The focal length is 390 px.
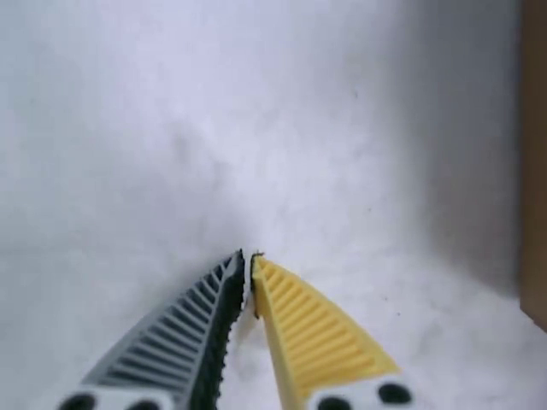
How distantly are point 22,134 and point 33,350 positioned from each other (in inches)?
3.23

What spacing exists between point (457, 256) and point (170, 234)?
10.0 centimetres

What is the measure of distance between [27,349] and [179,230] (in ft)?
0.256

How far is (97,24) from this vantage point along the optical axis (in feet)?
0.429

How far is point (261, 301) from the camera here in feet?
0.377

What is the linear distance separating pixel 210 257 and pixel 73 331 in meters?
0.061

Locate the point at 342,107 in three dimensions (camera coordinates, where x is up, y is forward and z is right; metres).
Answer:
(0.033, 0.128, 0.022)

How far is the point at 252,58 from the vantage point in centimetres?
12.9

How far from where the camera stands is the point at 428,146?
5.04 inches

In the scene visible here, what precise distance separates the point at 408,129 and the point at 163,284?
0.332 feet

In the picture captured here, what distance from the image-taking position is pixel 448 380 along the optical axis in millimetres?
138

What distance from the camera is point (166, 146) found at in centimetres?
13.4

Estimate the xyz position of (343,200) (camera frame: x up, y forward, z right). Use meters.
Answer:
(0.002, 0.132, 0.023)

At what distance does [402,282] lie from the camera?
0.135m

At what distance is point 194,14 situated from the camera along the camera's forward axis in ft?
0.421

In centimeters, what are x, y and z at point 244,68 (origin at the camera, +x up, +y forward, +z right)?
(4.6, 12.9, -1.0)

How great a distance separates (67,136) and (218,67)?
0.192 ft

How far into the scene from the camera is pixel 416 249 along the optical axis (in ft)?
0.435
